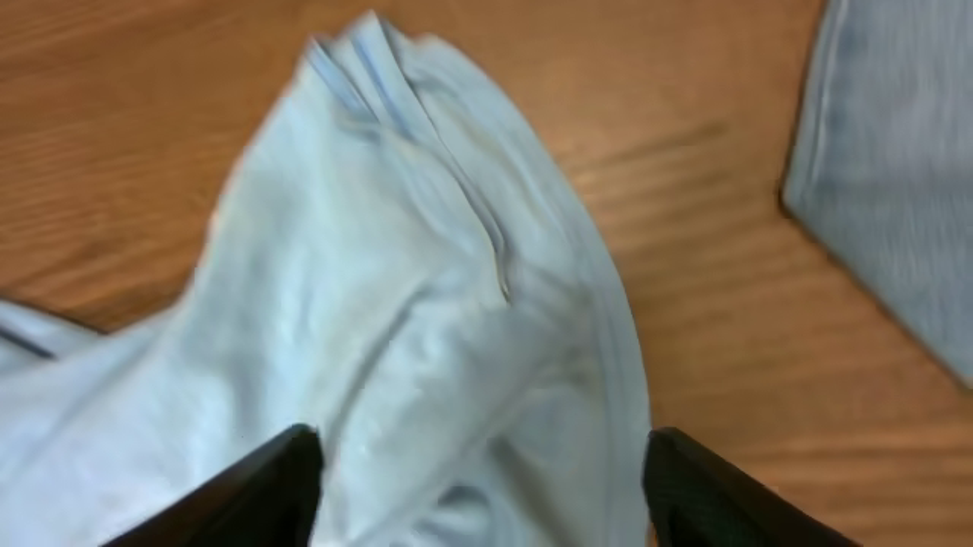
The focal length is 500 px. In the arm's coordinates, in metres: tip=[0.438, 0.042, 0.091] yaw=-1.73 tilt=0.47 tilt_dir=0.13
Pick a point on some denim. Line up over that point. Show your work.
Denim: at (879, 177)
Spot straight below the gripper: (518, 367)
Error right in the picture ≈ 0.123 m
Error up in the picture ≈ 0.069 m
Picture right, in the arm's axes = (cos(yaw), sin(yaw)) = (cos(-1.73), sin(-1.73)) = (-0.159, -0.987)
Picture up, in the arm's axes = (-sin(yaw), cos(yaw)) = (0.987, -0.159)
Move = error right · picture right + error up · picture up = 0.123 · (-0.159, -0.987) + 0.069 · (0.987, -0.159) = (0.049, -0.132) m
New position = tip + move = (0.438, 0.042) + (0.049, -0.132) = (0.487, -0.090) m
Length of the move = √(0.049² + (-0.132)²) = 0.141 m
Lined up to begin with (within 0.02 m)? 0.141 ≥ 0.02, so no
